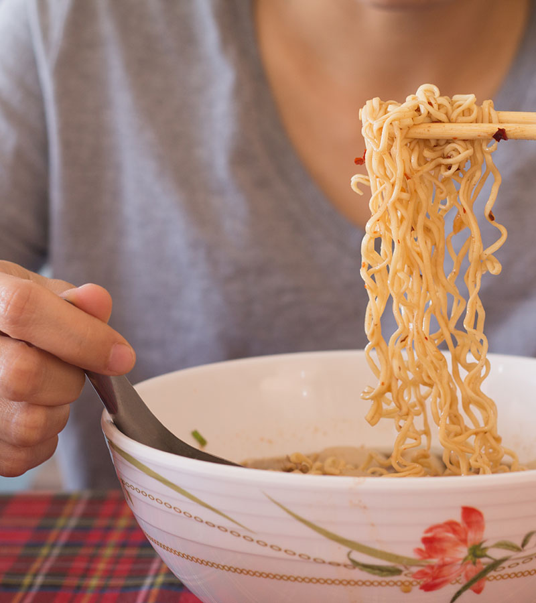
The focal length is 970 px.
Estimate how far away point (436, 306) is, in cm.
41.1
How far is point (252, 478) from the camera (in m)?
0.298
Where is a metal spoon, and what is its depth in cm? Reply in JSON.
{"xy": [141, 419], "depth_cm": 36.6}
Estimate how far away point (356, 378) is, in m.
0.448
